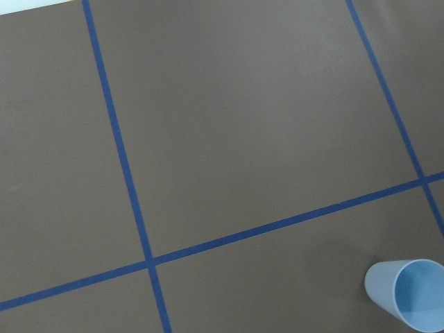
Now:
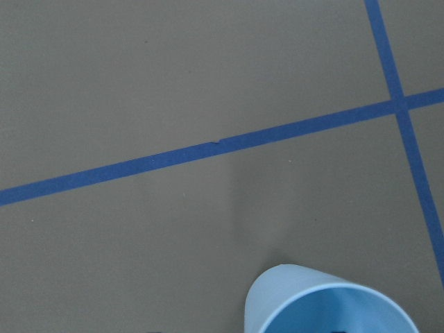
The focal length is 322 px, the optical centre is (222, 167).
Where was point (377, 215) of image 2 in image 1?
out of view
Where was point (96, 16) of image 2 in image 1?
[326, 117]
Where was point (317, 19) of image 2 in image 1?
[441, 110]
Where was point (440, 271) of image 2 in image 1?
out of view
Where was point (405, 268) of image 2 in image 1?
out of view
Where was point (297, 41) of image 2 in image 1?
[432, 123]
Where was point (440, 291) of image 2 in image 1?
out of view
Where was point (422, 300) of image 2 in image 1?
out of view
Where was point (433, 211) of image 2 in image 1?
out of view
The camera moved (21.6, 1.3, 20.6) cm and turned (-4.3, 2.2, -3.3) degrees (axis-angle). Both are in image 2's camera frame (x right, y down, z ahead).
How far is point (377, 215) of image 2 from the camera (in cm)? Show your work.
In image 1: out of view, so can't triangulate
Depth by eye ≈ 22.5 cm
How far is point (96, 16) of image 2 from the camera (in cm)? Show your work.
In image 1: (326, 117)
Lens distortion: small
Without the rotation = (326, 117) rotated by (4.3, -2.2, 3.3) degrees = (317, 98)
Shift in x = 317 − 96 = 221 px
Pixels from centre = 317 − 222 = 95 px
Depth = (focal length × move right − pixels from centre × move ahead) ÷ shift = (322 × 21.6 − 95 × 20.6) ÷ 221 = (6955.2 − 1957) ÷ 221 = 4998.2 ÷ 221 = 22.6 cm
